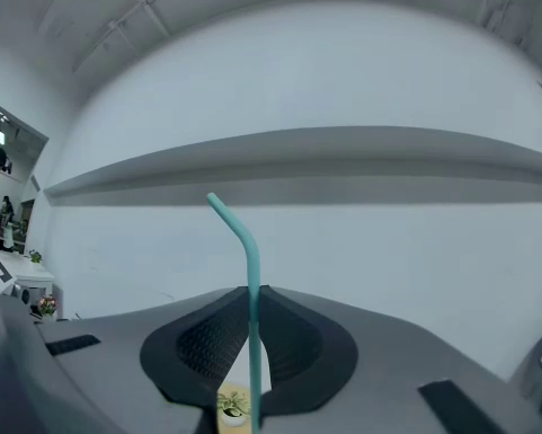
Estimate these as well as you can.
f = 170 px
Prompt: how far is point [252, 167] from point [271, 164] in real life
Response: Best guess: 6.6 cm.

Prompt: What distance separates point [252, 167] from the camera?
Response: Somewhere near 58.4 cm.

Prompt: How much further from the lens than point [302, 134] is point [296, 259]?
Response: Just about 6.8 cm.

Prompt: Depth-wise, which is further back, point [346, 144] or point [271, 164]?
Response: Point [271, 164] is the farther one.

